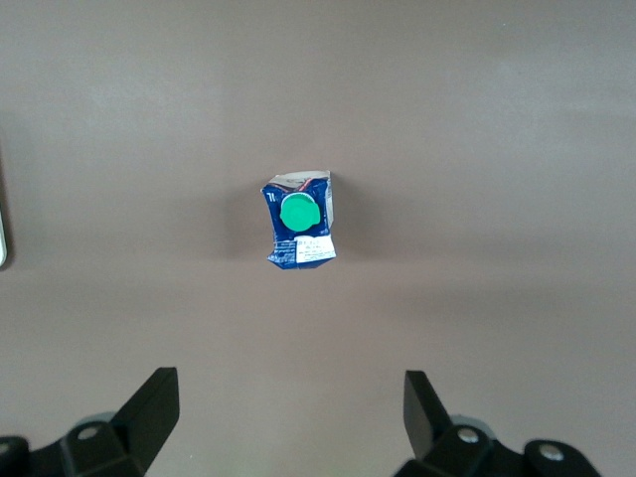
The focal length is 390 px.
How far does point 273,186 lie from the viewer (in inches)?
13.78

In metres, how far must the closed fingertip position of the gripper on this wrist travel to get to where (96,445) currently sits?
0.079

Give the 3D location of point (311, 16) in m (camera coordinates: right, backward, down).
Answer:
(-0.011, -0.479, -0.280)

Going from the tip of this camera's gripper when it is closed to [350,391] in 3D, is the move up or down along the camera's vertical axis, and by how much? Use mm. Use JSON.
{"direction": "down", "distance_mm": 176}

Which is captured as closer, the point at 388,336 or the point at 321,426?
the point at 388,336

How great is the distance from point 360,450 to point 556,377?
330 millimetres

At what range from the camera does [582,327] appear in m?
0.572

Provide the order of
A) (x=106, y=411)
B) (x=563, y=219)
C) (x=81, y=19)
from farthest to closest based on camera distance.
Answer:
1. (x=106, y=411)
2. (x=563, y=219)
3. (x=81, y=19)

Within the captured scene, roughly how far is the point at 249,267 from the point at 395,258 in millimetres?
208

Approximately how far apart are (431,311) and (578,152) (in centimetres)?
29.5

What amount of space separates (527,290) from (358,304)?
9.76 inches

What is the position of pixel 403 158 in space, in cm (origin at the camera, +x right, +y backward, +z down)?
(11.2, -51.8, -11.0)

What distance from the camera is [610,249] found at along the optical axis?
0.544 metres

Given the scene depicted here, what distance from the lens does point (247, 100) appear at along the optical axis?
1.648 feet

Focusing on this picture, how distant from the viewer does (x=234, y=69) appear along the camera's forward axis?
0.493 m

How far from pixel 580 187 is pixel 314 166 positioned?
1.205 feet

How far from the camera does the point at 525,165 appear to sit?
51.8 centimetres

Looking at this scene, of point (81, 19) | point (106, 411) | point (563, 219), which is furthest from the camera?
point (106, 411)

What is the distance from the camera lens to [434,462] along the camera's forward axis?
0.093 metres

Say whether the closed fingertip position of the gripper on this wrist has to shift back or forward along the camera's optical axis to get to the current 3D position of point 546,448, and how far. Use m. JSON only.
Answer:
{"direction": "back", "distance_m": 0.067}

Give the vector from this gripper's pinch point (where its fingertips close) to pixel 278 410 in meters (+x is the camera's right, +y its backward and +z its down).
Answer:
(-0.056, -0.445, 0.212)

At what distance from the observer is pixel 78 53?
0.490m

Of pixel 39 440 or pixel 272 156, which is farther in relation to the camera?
pixel 39 440

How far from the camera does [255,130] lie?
511 millimetres

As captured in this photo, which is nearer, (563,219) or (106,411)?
(563,219)

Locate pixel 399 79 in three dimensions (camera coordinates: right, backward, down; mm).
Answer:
(103, -495, -208)

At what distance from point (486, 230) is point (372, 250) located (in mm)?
163
